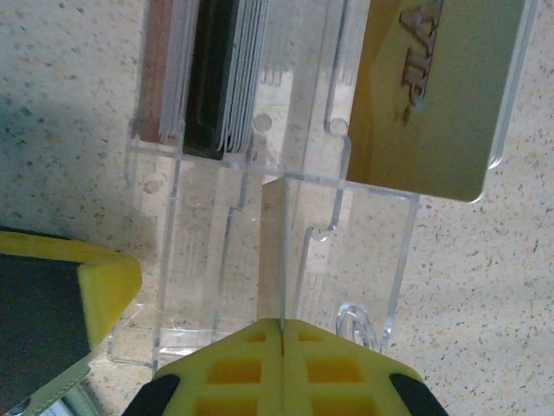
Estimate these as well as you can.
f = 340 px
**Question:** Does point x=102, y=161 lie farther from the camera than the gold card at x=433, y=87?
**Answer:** yes

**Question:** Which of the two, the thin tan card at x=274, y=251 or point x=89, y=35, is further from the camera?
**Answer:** point x=89, y=35

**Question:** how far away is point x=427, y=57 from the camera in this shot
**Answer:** 8.6 cm

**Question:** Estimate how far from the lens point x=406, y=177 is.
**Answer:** 9.0 cm

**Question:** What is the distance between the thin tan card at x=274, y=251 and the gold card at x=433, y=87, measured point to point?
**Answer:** 6.0 cm

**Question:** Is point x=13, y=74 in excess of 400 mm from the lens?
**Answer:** no

